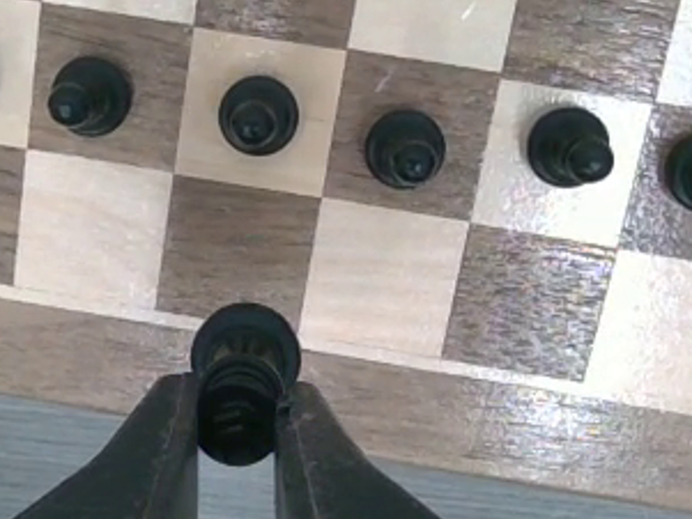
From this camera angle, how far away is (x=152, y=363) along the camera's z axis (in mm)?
211

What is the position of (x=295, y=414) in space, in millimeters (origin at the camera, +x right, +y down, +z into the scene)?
(-7, 19, 124)

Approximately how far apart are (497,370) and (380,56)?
70 mm

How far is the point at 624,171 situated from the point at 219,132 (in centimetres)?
8.1

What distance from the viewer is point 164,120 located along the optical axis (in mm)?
199

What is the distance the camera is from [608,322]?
0.212 meters

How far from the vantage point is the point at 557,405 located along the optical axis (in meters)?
0.216

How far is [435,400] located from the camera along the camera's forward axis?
8.46 inches

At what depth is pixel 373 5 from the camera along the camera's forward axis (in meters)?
0.195

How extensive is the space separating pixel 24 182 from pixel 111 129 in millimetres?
23

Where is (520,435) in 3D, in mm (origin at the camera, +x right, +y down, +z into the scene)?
(37, 38, 217)

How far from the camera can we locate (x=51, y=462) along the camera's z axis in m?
0.243

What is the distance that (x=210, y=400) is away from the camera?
0.483 feet

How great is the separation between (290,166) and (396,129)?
2.3cm

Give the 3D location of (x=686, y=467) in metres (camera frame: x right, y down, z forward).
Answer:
(0.072, 0.045, 0.220)

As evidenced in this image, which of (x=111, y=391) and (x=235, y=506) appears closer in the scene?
(x=111, y=391)

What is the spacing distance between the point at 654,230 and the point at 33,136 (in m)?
0.127

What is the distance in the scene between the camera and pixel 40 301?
0.207 meters

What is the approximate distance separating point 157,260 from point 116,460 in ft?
0.341
